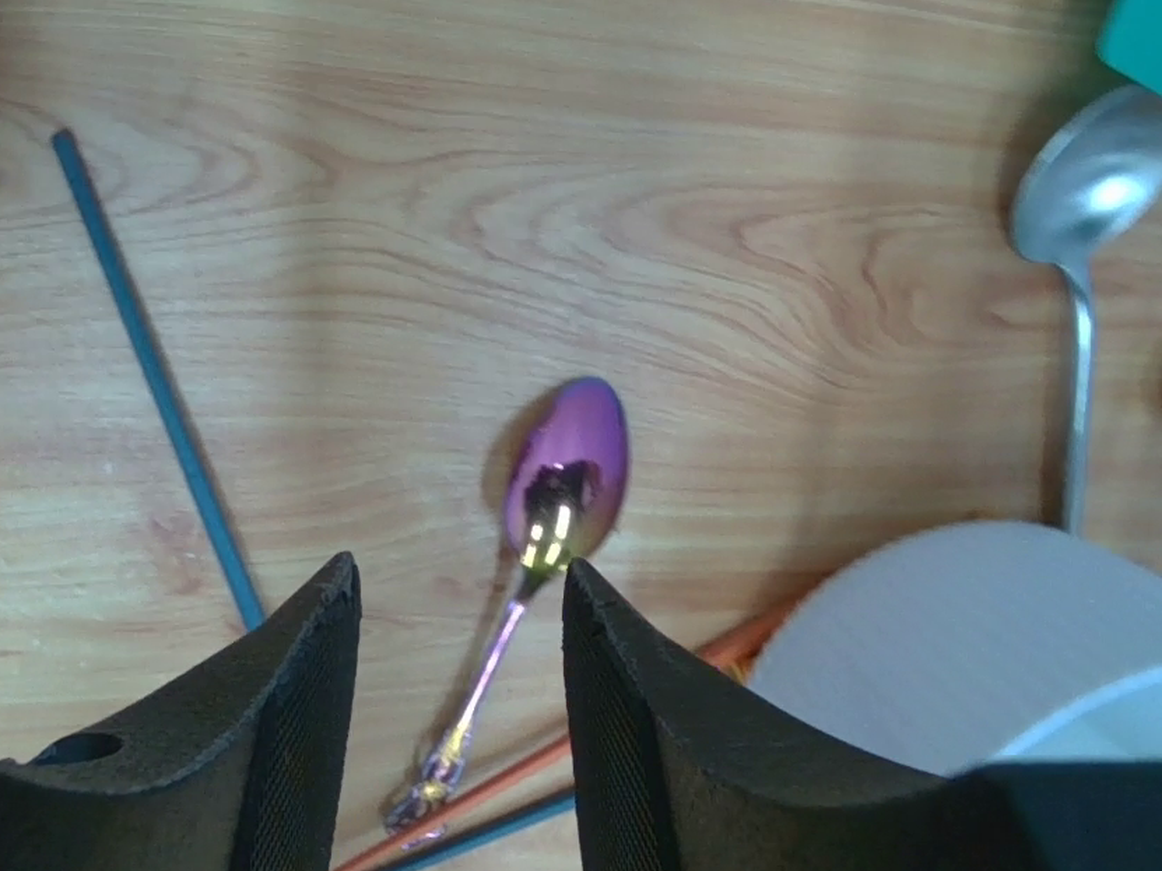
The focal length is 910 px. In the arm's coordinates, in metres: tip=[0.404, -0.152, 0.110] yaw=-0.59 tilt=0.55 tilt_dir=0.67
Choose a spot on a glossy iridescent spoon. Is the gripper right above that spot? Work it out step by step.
Glossy iridescent spoon: at (567, 490)
Spot straight below the gripper: (394, 404)
Gap right in the image ≈ 0.046 m
Gap up in the image ≈ -0.024 m
Image right, in the arm's axes = (cos(yaw), sin(yaw)) = (cos(-0.59), sin(-0.59)) = (0.831, -0.556)
Image up, in the arm's axes = (-sin(yaw), cos(yaw)) = (0.556, 0.831)
Move = gap right × image right + gap up × image up = 0.046 × (0.831, -0.556) + (-0.024) × (0.556, 0.831) = (0.025, -0.046) m
New position = tip + move = (0.404, -0.152) + (0.025, -0.046) = (0.429, -0.198) m
Length of the move = √(0.025² + (-0.046)²) = 0.052 m
Lined up (within 0.02 m)? 0.052 ≥ 0.02, so no
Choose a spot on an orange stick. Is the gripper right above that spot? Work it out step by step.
Orange stick: at (740, 643)
Spot straight below the gripper: (394, 404)
Gap right in the image ≈ 0.108 m
Gap up in the image ≈ -0.083 m
Image right, in the arm's axes = (cos(yaw), sin(yaw)) = (cos(-0.59), sin(-0.59)) = (0.831, -0.556)
Image up, in the arm's axes = (-sin(yaw), cos(yaw)) = (0.556, 0.831)
Move = gap right × image right + gap up × image up = 0.108 × (0.831, -0.556) + (-0.083) × (0.556, 0.831) = (0.044, -0.129) m
New position = tip + move = (0.404, -0.152) + (0.044, -0.129) = (0.448, -0.281) m
Length of the move = √(0.044² + (-0.129)²) = 0.136 m
Lined up (within 0.02 m)? 0.136 ≥ 0.02, so no
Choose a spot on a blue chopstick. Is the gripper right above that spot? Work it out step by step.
Blue chopstick: at (132, 311)
Spot straight below the gripper: (394, 404)
Gap right in the image ≈ -0.064 m
Gap up in the image ≈ 0.027 m
Image right, in the arm's axes = (cos(yaw), sin(yaw)) = (cos(-0.59), sin(-0.59)) = (0.831, -0.556)
Image up, in the arm's axes = (-sin(yaw), cos(yaw)) = (0.556, 0.831)
Move = gap right × image right + gap up × image up = -0.064 × (0.831, -0.556) + 0.027 × (0.556, 0.831) = (-0.038, 0.058) m
New position = tip + move = (0.404, -0.152) + (-0.038, 0.058) = (0.366, -0.094) m
Length of the move = √((-0.038)² + 0.058²) = 0.069 m
Lined up (within 0.02 m)? 0.069 ≥ 0.02, so no
